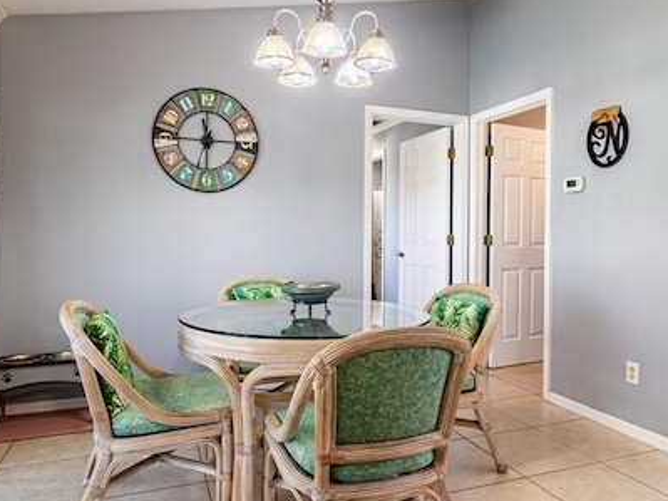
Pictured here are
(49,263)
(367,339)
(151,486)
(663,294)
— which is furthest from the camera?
(49,263)

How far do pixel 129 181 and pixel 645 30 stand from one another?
3.15m

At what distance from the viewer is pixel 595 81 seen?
9.82 feet

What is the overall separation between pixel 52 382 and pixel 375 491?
2.36 meters

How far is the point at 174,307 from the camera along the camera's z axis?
11.1ft

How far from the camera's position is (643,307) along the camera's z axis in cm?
276

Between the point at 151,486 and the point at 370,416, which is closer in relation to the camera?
the point at 370,416

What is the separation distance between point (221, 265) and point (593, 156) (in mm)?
2457

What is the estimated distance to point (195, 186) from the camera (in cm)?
337

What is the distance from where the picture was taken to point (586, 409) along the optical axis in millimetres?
3101

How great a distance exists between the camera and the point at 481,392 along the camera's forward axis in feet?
7.42

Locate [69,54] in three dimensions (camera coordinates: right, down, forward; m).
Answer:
(-1.69, -1.25, 3.14)

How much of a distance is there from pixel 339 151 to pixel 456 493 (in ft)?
7.80

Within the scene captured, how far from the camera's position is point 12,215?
3.05 meters

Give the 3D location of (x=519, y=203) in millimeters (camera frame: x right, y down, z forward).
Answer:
(1553, -397, 4220)

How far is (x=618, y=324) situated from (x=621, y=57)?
1507 millimetres

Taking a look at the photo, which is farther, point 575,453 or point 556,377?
point 556,377

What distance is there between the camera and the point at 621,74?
283 cm

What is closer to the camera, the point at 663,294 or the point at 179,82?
the point at 663,294

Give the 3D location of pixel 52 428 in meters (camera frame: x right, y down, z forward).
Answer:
(-1.60, 1.00, 2.82)

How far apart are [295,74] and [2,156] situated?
6.72ft

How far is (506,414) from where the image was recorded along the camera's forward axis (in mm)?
3143

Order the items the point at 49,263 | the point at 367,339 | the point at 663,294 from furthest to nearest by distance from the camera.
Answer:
the point at 49,263, the point at 663,294, the point at 367,339
